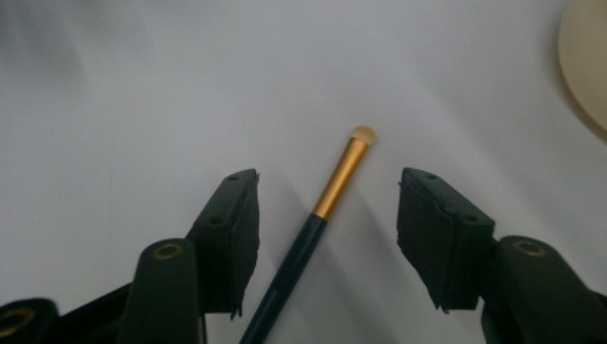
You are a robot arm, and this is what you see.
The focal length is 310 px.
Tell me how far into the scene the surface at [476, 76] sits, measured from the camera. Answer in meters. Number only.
0.139
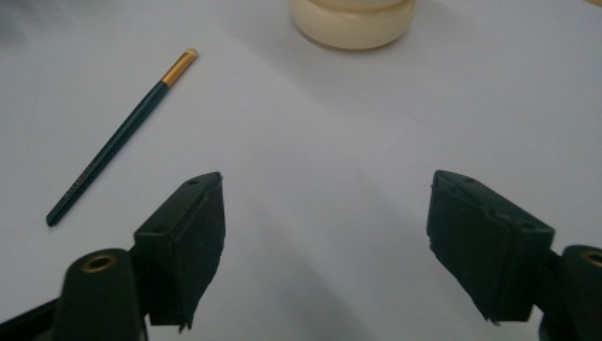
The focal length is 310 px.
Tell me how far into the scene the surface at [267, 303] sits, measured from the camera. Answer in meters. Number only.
0.142
